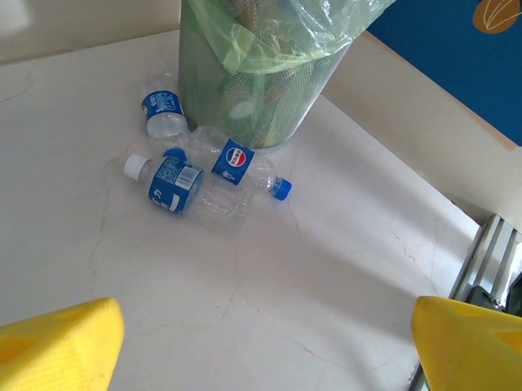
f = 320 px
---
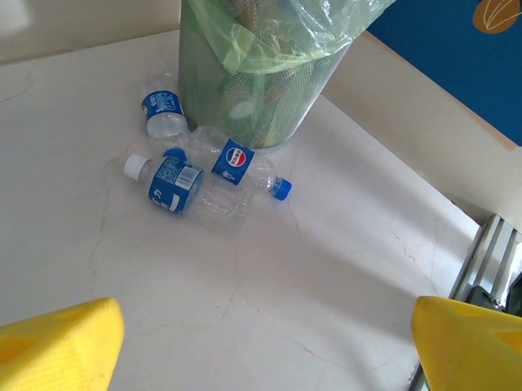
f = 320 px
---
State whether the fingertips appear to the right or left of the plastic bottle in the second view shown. Right.
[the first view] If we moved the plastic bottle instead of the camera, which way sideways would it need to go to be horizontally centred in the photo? Right.
